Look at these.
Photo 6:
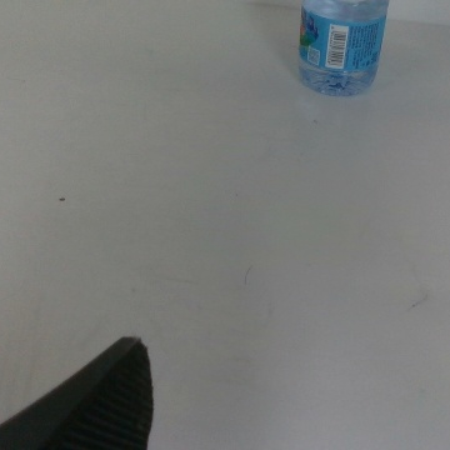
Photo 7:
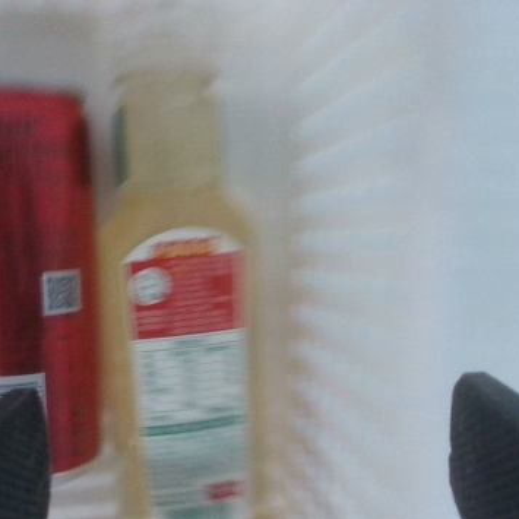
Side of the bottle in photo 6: right.
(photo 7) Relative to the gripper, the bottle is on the left.
